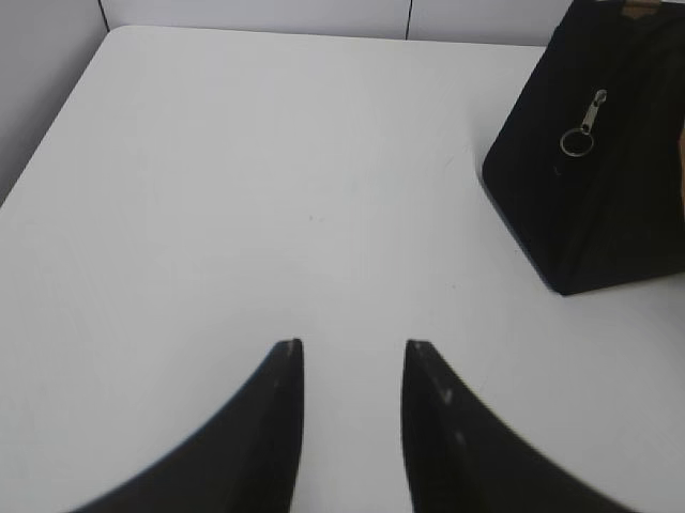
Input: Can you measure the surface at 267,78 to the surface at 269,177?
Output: About 0.134 m
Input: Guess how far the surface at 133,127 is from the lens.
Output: About 0.403 m
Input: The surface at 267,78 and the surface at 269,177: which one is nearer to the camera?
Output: The surface at 269,177
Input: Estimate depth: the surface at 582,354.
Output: About 0.296 m
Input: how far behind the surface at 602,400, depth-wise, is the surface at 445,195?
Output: About 0.101 m
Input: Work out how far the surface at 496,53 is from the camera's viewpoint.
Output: About 0.522 m
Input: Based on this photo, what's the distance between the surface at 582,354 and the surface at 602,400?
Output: About 0.027 m
